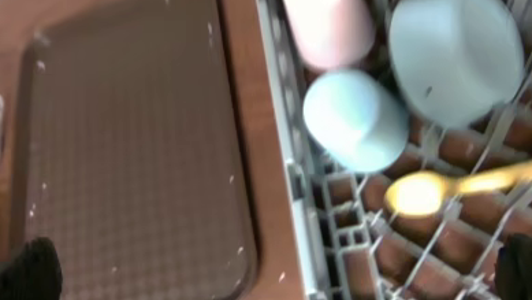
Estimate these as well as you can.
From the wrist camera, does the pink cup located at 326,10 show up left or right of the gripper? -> Right
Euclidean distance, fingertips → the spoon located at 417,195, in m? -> 0.297 m
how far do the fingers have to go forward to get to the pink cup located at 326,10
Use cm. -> 28.1 cm
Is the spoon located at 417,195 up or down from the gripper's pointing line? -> Down
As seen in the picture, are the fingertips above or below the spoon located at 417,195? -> Below
